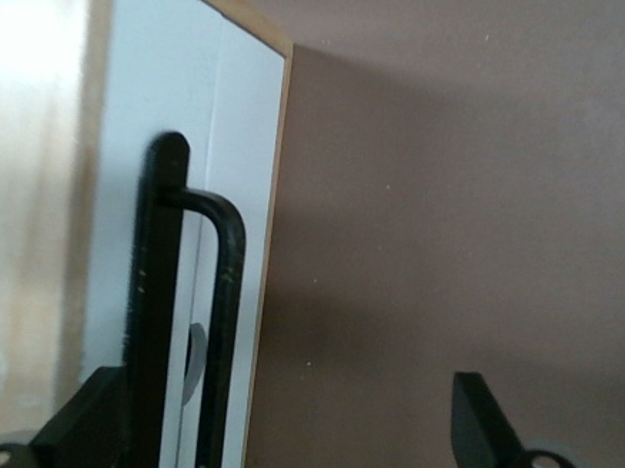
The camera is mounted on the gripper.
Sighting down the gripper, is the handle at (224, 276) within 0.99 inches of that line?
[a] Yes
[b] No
b
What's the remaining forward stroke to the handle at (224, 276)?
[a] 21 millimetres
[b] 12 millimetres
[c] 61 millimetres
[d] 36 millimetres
d
